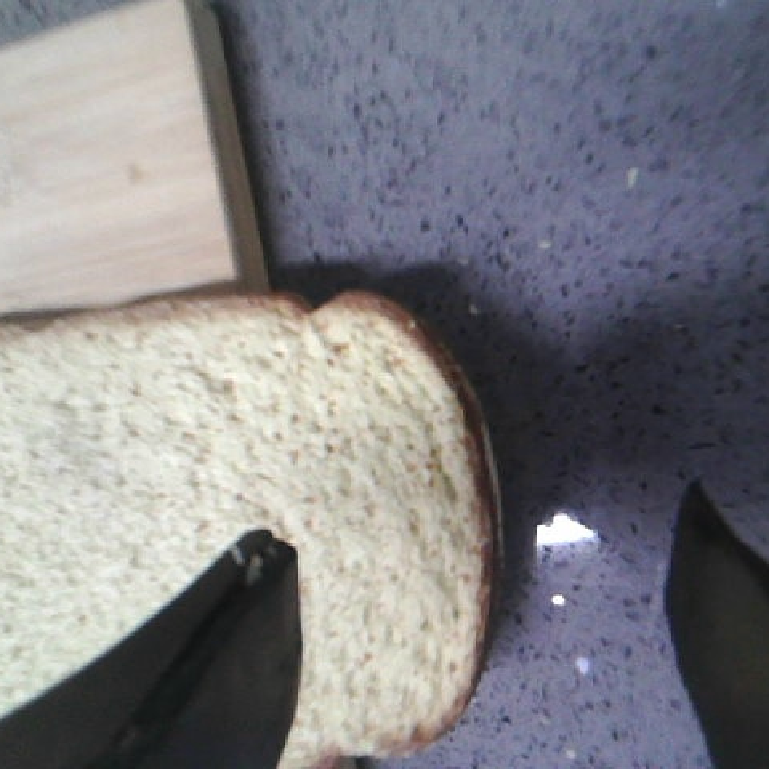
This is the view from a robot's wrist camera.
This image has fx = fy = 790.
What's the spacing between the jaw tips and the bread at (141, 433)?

around 0.114 m

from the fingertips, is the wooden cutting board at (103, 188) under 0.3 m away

yes

